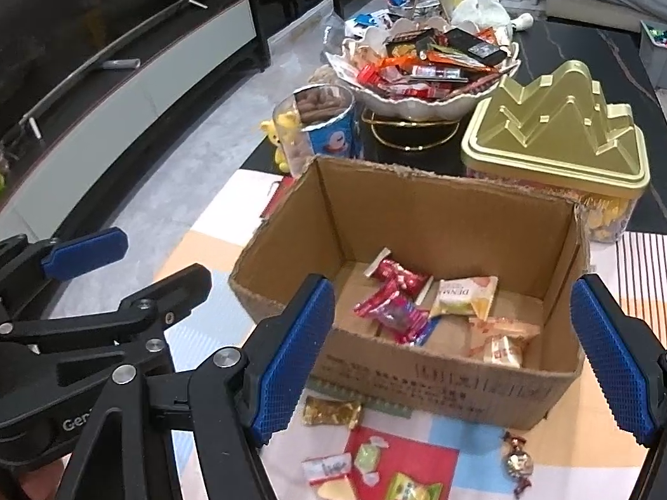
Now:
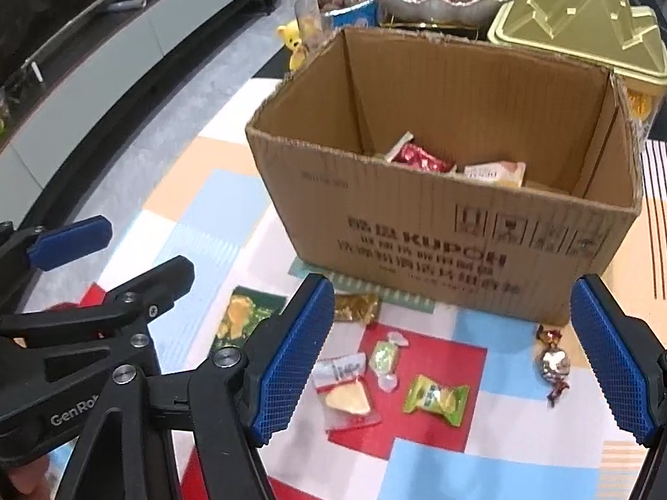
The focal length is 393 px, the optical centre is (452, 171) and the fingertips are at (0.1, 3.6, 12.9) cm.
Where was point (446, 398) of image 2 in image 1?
[421, 494]
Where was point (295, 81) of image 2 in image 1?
[272, 222]
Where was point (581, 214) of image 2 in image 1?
[523, 378]
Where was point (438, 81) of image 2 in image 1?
[409, 207]
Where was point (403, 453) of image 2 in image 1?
out of view
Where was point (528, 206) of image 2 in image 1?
[477, 371]
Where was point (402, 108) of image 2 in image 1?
[378, 227]
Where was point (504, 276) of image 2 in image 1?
[467, 403]
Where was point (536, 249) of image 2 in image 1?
[490, 392]
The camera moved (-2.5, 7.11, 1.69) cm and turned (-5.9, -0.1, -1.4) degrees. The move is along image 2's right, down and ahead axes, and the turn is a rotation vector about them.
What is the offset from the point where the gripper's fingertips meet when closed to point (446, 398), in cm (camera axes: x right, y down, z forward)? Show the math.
Match in image 1: (421, 494)
Lens distortion: too large to triangulate
Estimated depth ~ 23.3 cm
Right of the camera ~ -0.4 cm
Down from the camera ~ 15.3 cm
From the fingertips = (right, down, depth) - fingertips = (-0.4, 15.3, 23.3) - (0.1, 3.6, 12.9) = (-0.5, 11.7, 10.4) cm
Between the fingers? no
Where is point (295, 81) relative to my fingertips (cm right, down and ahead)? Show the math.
Match in image 1: (272, 222)
Lens distortion: too large to triangulate
Estimated depth ~ 25.6 cm
Right of the camera ~ -11.1 cm
Down from the camera ~ -6.4 cm
From the fingertips = (right, down, depth) - fingertips = (-11.1, -6.4, 25.6) - (0.1, 3.6, 12.9) = (-11.2, -10.0, 12.7) cm
Between the fingers? no
